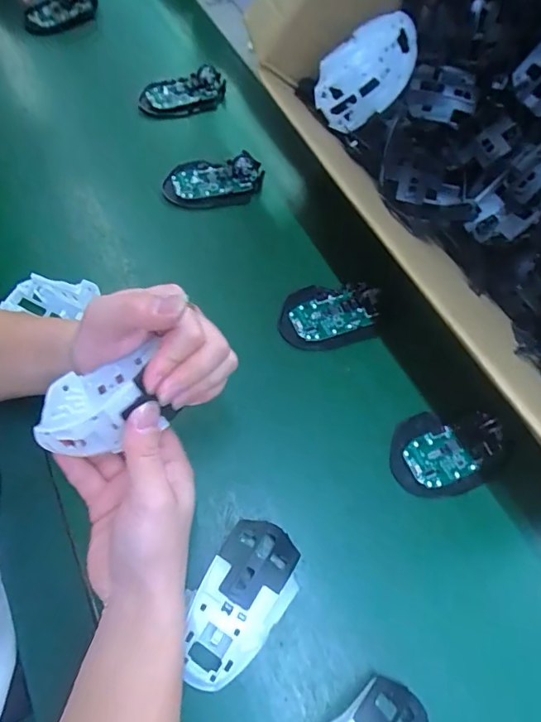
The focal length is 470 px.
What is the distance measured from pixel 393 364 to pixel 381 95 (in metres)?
0.26

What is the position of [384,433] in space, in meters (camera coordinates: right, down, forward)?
(0.104, 0.066, 0.434)

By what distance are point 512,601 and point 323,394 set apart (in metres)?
0.23

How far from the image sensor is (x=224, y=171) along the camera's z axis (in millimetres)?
555

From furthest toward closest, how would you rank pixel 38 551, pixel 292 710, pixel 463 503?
pixel 463 503
pixel 38 551
pixel 292 710

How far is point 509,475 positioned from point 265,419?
226mm

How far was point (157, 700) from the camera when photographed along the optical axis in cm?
27.9

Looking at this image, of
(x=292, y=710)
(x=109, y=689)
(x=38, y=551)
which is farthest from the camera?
(x=38, y=551)

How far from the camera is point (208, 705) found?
0.33 m

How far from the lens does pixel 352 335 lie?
48.5cm

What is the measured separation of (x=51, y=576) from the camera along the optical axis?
0.36 m

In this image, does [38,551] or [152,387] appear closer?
[152,387]

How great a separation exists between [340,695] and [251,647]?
0.248ft

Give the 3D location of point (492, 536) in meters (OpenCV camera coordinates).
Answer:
(0.190, 0.151, 0.407)

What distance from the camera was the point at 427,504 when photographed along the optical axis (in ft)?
1.34

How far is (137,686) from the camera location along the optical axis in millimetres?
278

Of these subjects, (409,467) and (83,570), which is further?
(409,467)

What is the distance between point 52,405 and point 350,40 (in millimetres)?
412

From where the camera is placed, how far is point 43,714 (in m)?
0.32

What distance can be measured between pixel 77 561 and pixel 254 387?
0.21 metres

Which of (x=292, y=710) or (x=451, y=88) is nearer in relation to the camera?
(x=292, y=710)

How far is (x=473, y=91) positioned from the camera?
455 millimetres

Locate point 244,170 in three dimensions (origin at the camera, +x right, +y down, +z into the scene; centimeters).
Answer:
(-3.0, -22.1, 55.1)
